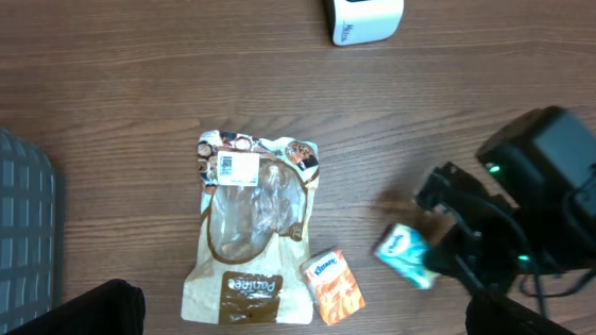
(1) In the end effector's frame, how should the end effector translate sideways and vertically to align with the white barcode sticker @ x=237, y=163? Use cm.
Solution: 8.0 left; 9.2 down
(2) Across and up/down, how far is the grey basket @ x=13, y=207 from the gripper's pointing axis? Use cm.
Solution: 26.5 left; 8.8 down
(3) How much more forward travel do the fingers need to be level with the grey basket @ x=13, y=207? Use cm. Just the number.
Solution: 19.6
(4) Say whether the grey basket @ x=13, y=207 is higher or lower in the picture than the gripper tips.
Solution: higher
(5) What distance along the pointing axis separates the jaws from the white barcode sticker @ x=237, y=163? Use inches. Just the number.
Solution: 12.0
